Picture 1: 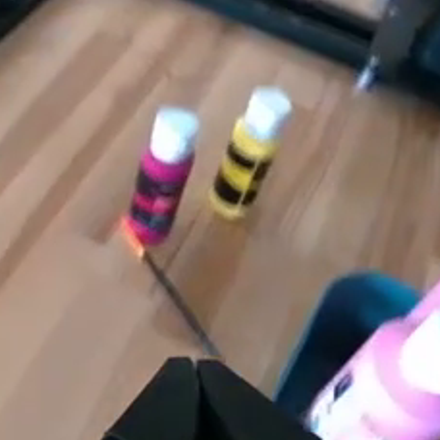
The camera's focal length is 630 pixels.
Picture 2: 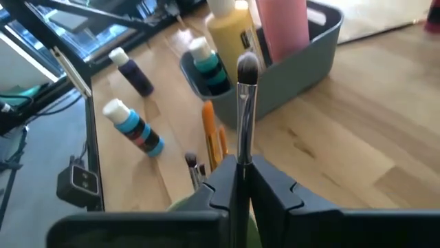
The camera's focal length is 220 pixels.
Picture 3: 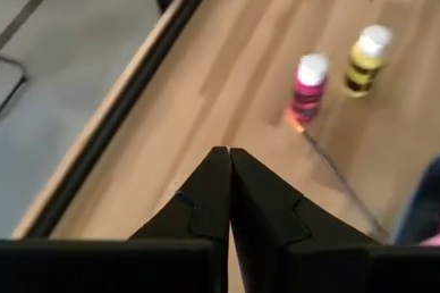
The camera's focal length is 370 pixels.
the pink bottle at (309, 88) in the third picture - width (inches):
1.2
